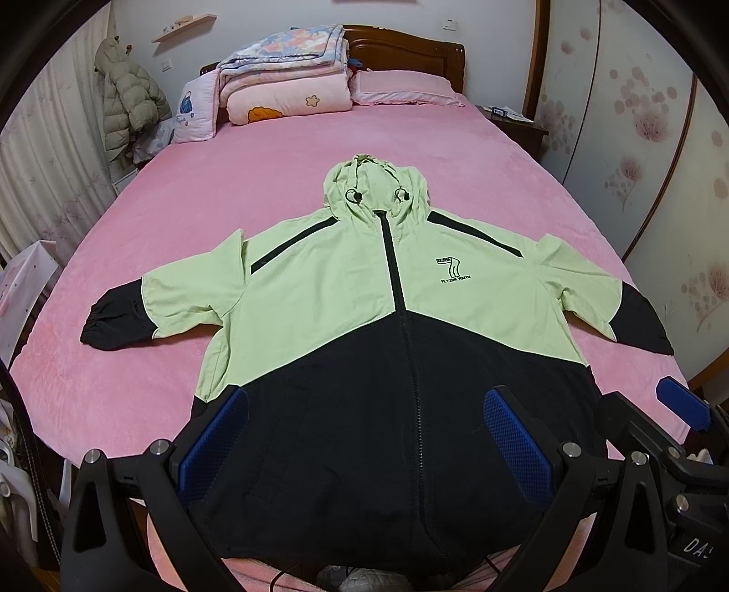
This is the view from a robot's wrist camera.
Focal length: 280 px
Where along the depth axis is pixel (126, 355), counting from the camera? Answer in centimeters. 35.0 cm.
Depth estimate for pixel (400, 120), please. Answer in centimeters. 100.5 cm.
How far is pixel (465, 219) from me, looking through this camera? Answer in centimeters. 53.1 cm.
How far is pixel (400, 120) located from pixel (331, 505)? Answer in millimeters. 1289 mm.
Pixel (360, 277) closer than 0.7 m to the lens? Yes.
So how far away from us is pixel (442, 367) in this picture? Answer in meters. 0.329 m.
